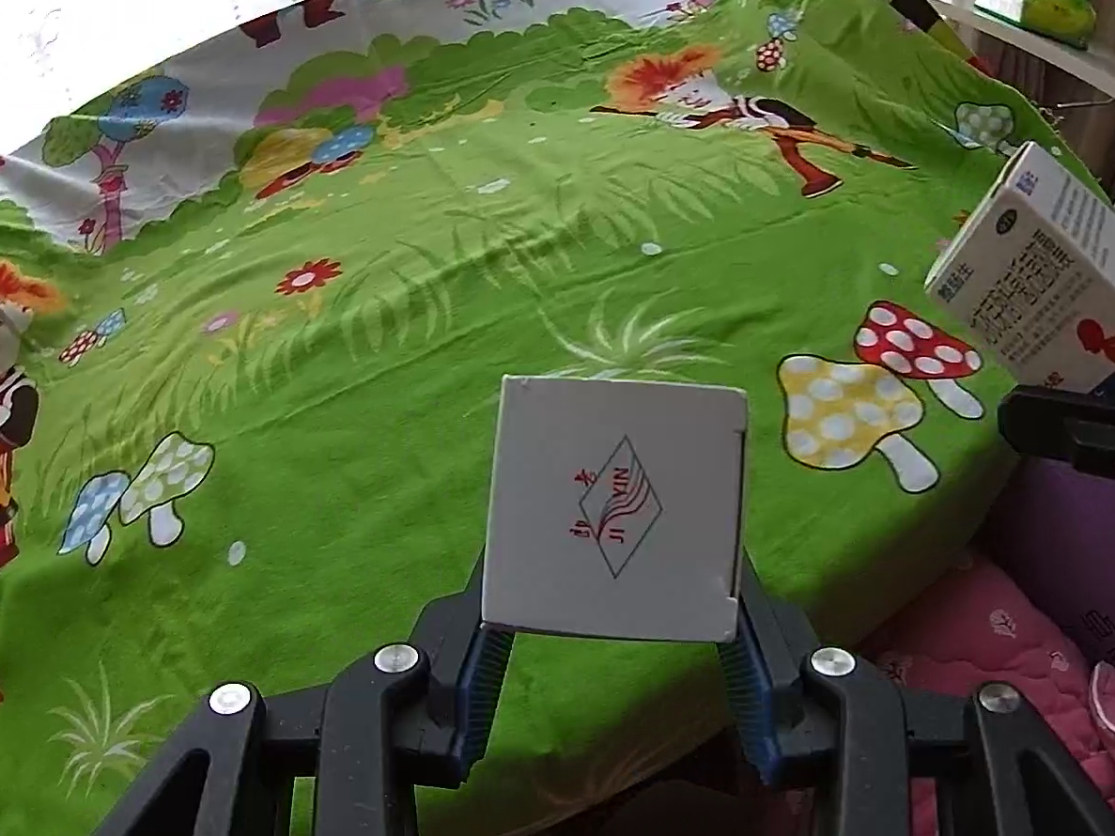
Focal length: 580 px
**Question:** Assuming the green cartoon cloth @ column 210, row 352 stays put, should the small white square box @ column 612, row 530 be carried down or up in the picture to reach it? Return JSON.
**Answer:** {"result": "up"}

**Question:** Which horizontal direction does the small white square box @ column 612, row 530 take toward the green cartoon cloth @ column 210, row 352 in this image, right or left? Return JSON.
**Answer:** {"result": "left"}

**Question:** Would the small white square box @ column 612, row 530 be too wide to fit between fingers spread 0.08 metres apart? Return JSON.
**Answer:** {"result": false}

